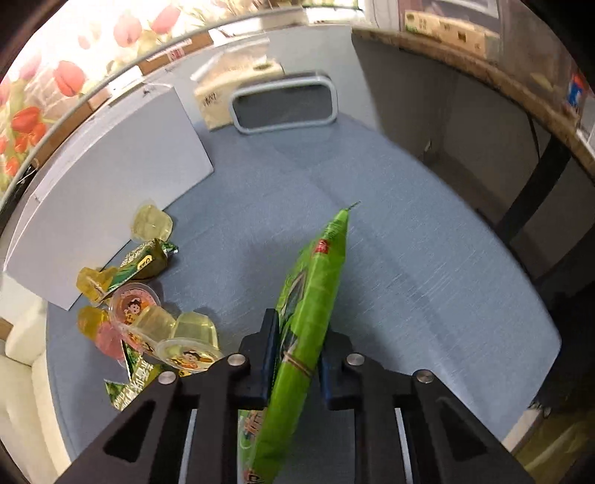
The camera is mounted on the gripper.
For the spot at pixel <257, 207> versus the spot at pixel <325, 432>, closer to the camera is the spot at pixel <325, 432>.
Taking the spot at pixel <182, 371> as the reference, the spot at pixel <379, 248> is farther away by 3.6cm.
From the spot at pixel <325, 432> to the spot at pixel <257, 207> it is 19.1cm.
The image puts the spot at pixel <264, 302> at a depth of 16.2cm.
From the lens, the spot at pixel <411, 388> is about 6.3cm away.
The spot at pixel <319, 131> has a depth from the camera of 25.7cm.
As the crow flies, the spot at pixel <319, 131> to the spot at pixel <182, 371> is 29.0cm.
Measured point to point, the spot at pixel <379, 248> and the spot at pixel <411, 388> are 12.1cm apart.
